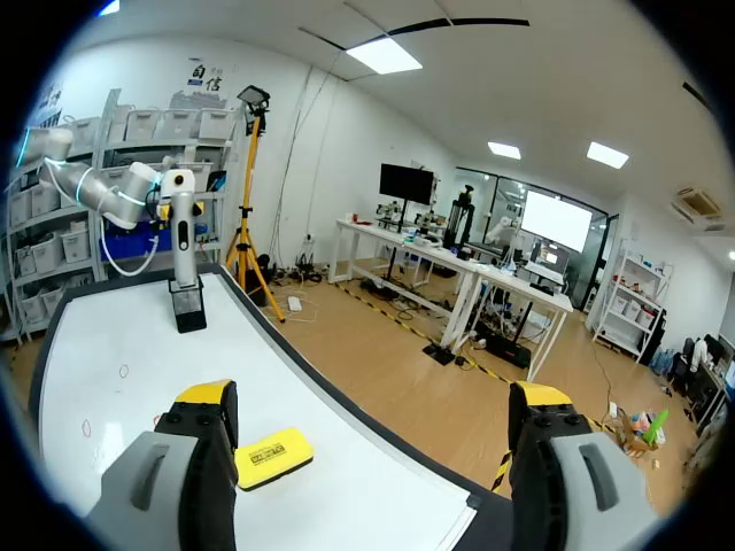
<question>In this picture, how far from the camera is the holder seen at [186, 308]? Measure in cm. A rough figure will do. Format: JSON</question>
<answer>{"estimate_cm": 39}</answer>
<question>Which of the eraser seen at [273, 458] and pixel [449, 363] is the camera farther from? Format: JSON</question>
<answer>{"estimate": "pixel [449, 363]"}</answer>
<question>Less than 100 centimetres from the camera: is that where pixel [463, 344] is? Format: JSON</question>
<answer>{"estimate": false}</answer>
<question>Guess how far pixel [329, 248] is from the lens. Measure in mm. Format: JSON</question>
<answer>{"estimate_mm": 3319}</answer>
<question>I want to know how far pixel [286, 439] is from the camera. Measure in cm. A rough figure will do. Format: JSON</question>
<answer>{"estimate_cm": 24}</answer>
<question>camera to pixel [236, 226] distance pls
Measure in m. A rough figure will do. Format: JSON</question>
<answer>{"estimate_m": 2.19}</answer>
